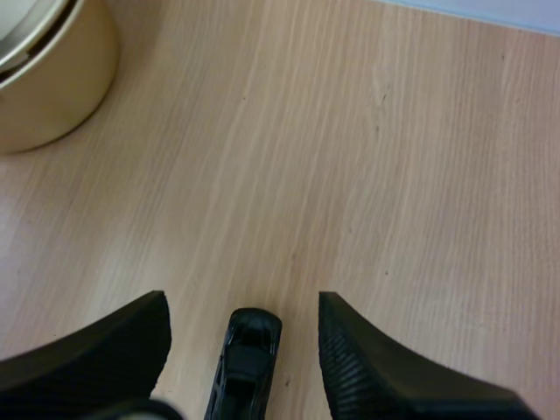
When the spot at pixel x=313, y=388 and the spot at pixel x=68, y=156 are compared by distance to the camera, the closer is the spot at pixel x=313, y=388.
The range from the camera to the spot at pixel x=397, y=216 is 7.7 in.
The spot at pixel x=181, y=97 is at a depth of 8.4 in.
As the crow flies, the spot at pixel x=446, y=317 to the spot at pixel x=181, y=97 is 8.0 in.
From the spot at pixel x=68, y=156 to the spot at pixel x=150, y=218 it is 2.6 in.
